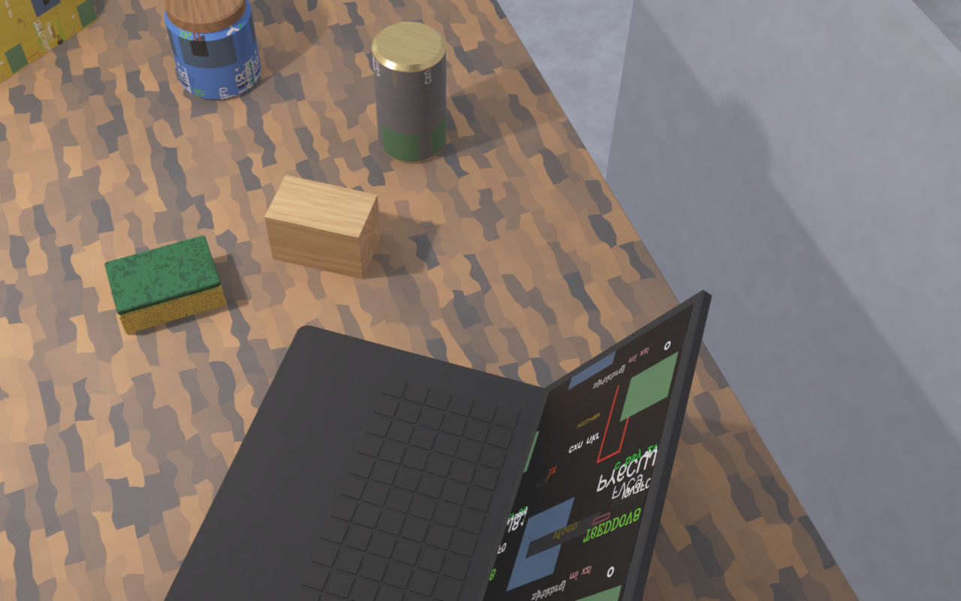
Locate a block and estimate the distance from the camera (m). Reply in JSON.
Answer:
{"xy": [323, 226], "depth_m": 0.973}

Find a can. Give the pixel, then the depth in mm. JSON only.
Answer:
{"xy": [410, 91], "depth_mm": 1020}

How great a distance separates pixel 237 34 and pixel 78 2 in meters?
0.211

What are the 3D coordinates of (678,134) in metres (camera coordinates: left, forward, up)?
(-0.278, 1.609, 0.234)

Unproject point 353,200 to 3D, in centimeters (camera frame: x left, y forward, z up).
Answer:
(11.0, 99.1, 8.6)

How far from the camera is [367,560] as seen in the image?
84.0 centimetres

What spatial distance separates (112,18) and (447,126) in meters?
0.390

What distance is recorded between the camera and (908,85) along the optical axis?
1.101 meters

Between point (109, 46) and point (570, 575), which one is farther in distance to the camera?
point (109, 46)

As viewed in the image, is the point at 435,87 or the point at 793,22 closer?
the point at 435,87

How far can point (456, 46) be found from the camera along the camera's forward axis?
1199mm

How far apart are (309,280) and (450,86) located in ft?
0.913

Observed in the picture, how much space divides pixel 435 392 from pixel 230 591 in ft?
0.730

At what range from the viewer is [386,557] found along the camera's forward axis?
842 mm

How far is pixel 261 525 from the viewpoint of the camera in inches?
33.68

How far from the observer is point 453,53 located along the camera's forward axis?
3.912ft

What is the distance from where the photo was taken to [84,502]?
877 mm

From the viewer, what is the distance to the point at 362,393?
0.927 metres

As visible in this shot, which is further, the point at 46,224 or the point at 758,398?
the point at 758,398
